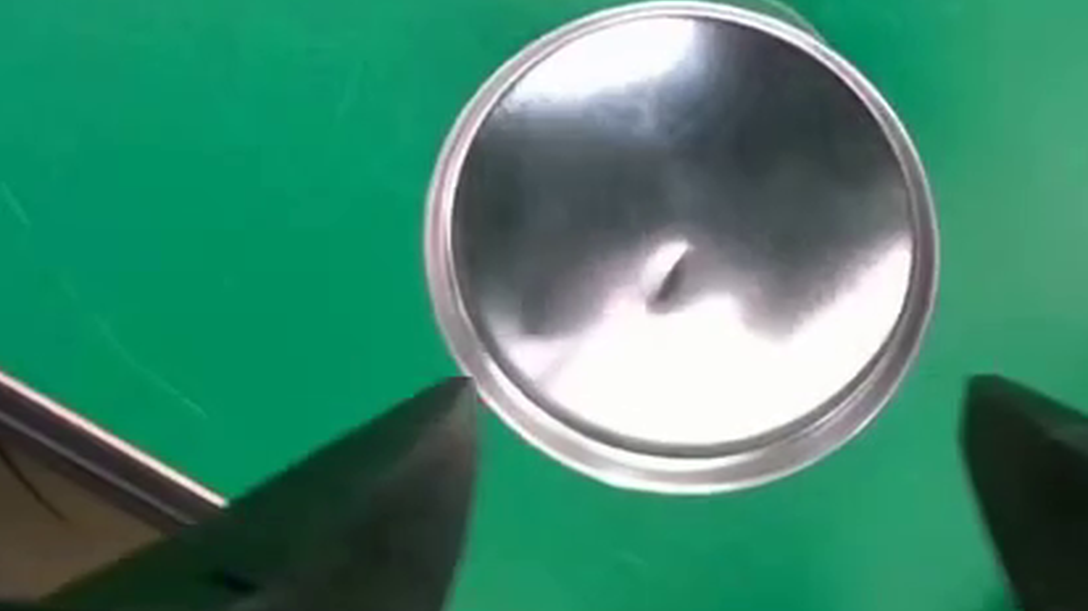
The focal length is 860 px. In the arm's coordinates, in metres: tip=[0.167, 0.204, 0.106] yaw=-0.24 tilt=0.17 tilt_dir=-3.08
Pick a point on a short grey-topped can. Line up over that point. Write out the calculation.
Short grey-topped can: at (680, 217)
Going straight down, the gripper lands at: (754, 364)
Gap right in the image: about -0.012 m
Gap up in the image: about 0.022 m
Image right, in the arm's axes = (cos(yaw), sin(yaw)) = (cos(-0.24), sin(-0.24)) = (0.971, -0.238)
Image up, in the arm's axes = (-sin(yaw), cos(yaw)) = (0.238, 0.971)
Move = gap right * image right + gap up * image up = -0.012 * (0.971, -0.238) + 0.022 * (0.238, 0.971) = (-0.006, 0.024) m
Goal = tip + move = (0.167, 0.204) + (-0.006, 0.024) = (0.161, 0.228) m
Distance to move = sqrt((-0.006)^2 + 0.024^2) = 0.025 m
Lined up before the move (within 0.02 m)? 0.025 >= 0.02, so no
